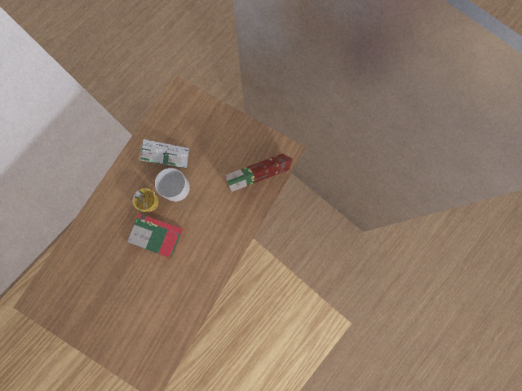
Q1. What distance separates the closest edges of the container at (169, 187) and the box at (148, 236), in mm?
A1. 55

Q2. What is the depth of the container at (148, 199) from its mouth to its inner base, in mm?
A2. 33

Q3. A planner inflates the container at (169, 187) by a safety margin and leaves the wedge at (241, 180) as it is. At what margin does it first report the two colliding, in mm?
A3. 92

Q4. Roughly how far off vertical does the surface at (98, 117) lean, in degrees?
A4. 0

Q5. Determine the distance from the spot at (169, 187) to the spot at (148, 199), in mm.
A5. 60

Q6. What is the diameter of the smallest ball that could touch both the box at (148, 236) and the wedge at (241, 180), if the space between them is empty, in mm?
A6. 149

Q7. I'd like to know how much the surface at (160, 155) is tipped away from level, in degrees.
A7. 24

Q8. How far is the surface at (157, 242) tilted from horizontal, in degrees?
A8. 0

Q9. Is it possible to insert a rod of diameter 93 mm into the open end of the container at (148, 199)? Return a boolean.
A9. false

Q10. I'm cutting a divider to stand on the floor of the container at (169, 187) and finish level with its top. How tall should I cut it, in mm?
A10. 53

